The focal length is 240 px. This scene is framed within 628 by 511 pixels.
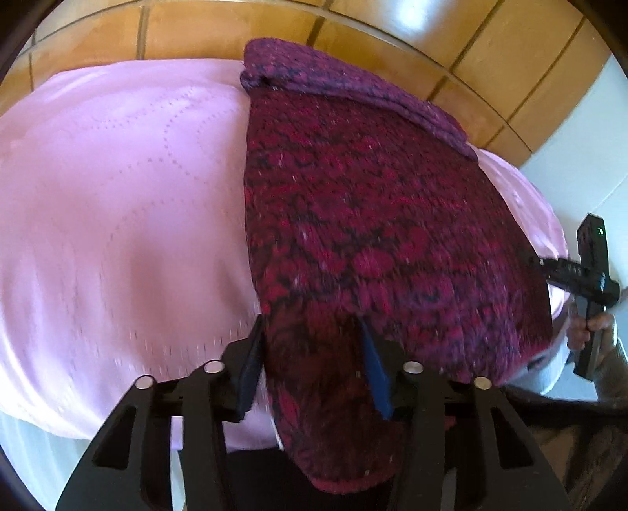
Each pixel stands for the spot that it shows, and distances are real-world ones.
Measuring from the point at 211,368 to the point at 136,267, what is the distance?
74 millimetres

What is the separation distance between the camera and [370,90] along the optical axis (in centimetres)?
26.1

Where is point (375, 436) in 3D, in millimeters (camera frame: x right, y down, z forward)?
(30, 85, 93)

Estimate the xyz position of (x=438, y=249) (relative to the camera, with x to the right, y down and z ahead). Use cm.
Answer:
(9.7, -0.9, 17.0)

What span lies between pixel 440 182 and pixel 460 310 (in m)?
0.159

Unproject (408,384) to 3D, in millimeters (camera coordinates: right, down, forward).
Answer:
(32, 41, 69)

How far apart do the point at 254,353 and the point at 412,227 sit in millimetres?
143

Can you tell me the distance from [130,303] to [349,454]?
129mm

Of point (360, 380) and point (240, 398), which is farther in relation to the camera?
point (360, 380)

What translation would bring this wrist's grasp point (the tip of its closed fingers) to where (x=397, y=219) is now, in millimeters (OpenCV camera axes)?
(63, -66, 41)

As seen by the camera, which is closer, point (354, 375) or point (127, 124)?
point (354, 375)

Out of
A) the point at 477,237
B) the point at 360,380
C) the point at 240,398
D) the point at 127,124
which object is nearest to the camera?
the point at 240,398

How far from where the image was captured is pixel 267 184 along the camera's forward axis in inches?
5.92

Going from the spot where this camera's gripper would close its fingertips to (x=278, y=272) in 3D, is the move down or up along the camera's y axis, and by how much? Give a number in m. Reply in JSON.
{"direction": "up", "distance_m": 0.029}

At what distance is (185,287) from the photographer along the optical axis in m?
0.112

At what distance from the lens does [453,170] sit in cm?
27.5

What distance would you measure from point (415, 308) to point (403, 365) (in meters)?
0.067

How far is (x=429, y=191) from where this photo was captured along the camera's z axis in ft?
0.708

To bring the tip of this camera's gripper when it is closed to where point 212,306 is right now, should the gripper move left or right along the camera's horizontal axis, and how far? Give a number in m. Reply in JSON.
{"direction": "left", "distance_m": 0.051}

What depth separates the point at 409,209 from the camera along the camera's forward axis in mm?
184

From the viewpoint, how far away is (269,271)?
120mm

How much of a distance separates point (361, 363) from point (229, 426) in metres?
0.072

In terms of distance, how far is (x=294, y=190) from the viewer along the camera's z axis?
0.153m

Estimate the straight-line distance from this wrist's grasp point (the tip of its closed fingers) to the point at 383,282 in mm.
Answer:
48

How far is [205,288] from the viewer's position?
11.6 cm

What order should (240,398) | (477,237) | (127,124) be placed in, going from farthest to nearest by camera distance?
1. (477,237)
2. (127,124)
3. (240,398)

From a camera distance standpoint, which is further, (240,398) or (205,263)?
(205,263)
